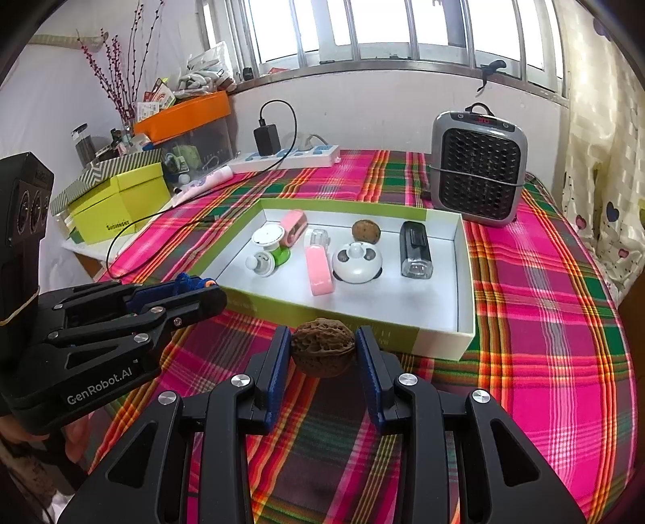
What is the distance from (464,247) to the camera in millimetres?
191

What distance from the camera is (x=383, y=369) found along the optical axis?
8.4 centimetres

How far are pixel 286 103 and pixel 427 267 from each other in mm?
578

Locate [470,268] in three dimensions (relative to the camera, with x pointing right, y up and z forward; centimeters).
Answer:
(11.5, 0.1, 16.6)

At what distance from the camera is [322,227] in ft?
0.954

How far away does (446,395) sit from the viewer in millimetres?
69

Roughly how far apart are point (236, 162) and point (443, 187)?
444 millimetres

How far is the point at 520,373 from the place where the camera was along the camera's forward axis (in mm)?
128

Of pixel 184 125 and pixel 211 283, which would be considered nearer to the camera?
pixel 211 283

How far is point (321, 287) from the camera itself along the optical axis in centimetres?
20.3

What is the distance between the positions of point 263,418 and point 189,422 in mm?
25

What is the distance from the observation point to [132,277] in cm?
28.7

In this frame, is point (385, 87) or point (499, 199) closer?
point (499, 199)

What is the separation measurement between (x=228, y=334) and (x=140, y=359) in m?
0.125

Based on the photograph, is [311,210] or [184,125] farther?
[184,125]

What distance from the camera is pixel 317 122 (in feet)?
1.837

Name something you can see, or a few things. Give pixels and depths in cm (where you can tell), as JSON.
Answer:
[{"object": "panda-faced gadget", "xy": [357, 262], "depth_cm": 21.5}, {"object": "pink case", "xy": [318, 267], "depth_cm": 20.9}, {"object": "walnut", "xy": [322, 353], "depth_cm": 10.5}, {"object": "black bike light", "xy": [415, 250], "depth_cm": 21.1}, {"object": "plaid tablecloth", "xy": [544, 322]}]

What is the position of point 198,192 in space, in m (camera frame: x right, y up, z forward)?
(-0.254, 0.161, 0.451)
